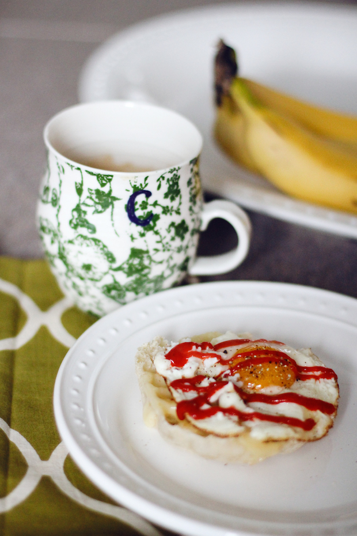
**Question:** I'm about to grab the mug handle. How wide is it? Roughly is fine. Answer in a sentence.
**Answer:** My estimate is 3cm.

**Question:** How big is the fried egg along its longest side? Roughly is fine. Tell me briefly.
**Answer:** 8cm.

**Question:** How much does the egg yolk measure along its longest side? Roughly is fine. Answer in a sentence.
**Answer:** It measures roughly 3cm.

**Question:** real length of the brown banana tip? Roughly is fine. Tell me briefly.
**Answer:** Around 5cm, longest side.

